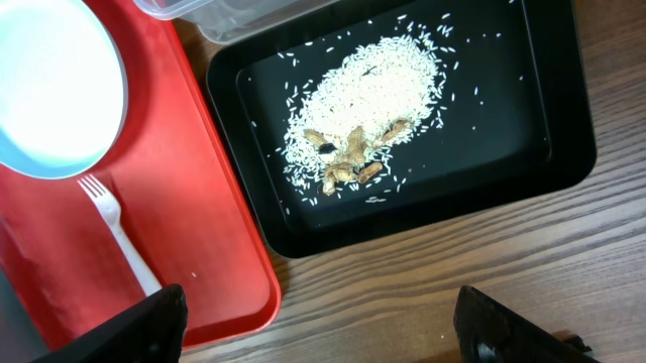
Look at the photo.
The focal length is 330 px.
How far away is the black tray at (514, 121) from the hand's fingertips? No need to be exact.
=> 10 inches
